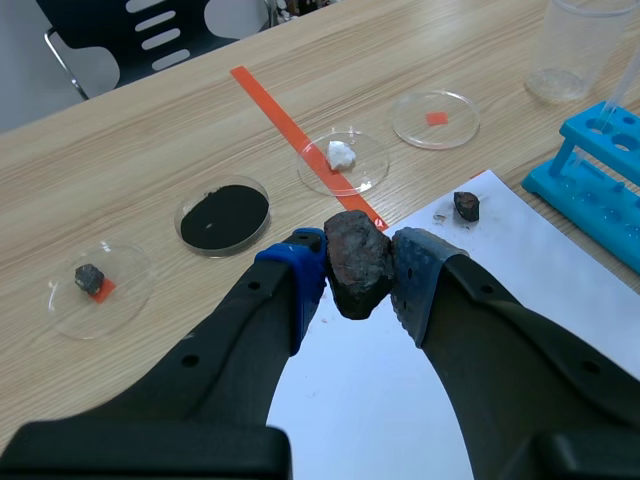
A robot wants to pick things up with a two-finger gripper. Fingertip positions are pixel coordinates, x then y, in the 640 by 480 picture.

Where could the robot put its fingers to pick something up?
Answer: [[450, 183], [472, 239]]

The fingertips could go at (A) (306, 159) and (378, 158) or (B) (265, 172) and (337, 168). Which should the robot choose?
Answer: A

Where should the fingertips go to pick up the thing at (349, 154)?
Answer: [[316, 160], [366, 156]]

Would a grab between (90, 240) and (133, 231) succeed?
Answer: No

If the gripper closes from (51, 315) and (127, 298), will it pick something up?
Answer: No

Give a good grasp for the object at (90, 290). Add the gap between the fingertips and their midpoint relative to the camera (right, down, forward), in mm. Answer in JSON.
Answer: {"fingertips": [[71, 288], [115, 282]], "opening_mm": 38, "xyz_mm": [-191, 32, 325]}

